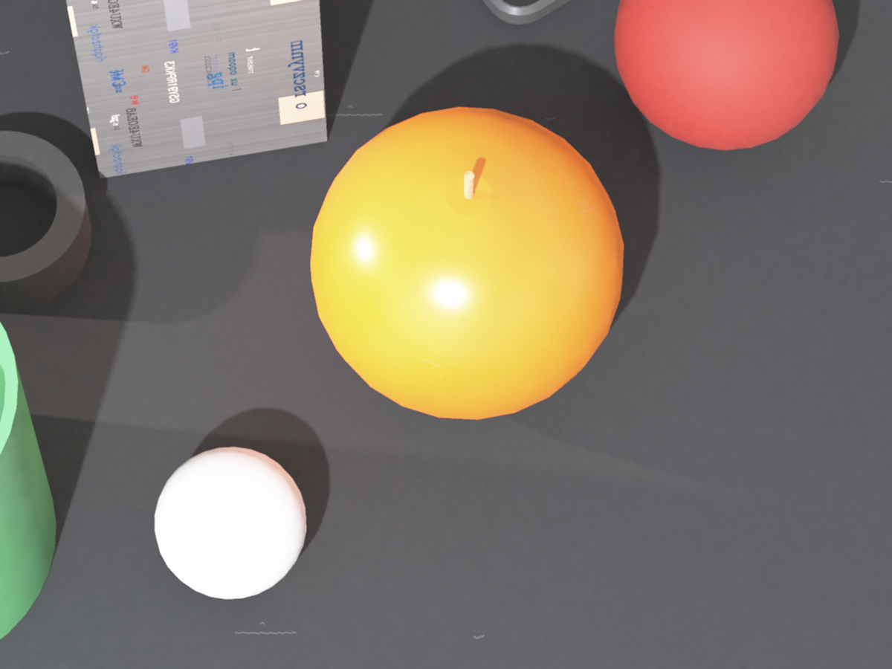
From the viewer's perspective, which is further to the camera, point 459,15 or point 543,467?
point 459,15

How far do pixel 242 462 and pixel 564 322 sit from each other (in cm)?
9.1

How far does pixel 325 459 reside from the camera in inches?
34.69

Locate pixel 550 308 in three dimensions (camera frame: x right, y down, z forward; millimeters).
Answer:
(27, -7, 831)

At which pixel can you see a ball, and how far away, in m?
(230, 522), 0.831 m

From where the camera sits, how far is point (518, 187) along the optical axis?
2.731 feet

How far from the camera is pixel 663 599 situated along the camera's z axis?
0.86 metres

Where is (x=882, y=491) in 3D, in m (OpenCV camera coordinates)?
(0.119, 0.043, 0.878)

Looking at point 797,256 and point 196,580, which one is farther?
point 797,256

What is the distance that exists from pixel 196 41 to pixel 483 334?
4.49 inches

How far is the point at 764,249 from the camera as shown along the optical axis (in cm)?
91.0

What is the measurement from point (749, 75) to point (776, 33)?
0.044 feet

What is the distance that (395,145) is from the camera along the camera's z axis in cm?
84.4

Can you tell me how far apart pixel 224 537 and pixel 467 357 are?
0.08 metres

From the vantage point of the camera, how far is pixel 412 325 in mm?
829

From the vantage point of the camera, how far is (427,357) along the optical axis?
0.83m

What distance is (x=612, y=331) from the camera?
0.90 m
